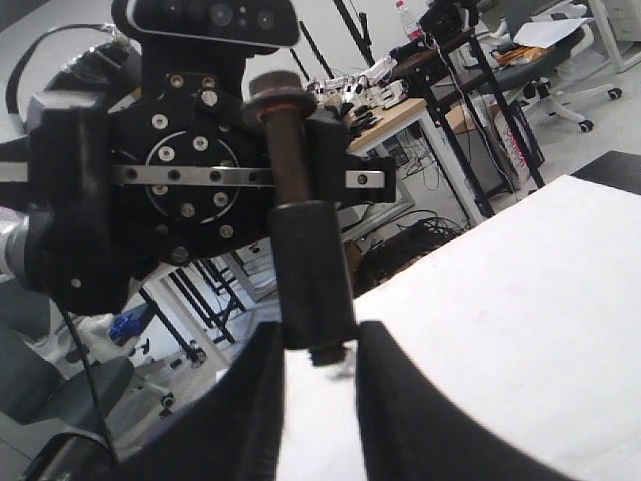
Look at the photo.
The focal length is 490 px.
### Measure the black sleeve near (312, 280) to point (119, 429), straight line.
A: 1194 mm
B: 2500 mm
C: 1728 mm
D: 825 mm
B

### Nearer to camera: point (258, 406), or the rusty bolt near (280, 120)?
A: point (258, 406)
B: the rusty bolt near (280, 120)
A

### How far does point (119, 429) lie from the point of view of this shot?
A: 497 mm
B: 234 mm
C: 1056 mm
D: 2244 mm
D

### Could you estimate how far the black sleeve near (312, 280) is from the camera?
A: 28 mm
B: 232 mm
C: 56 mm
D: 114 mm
D

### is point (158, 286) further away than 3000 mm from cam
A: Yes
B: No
B

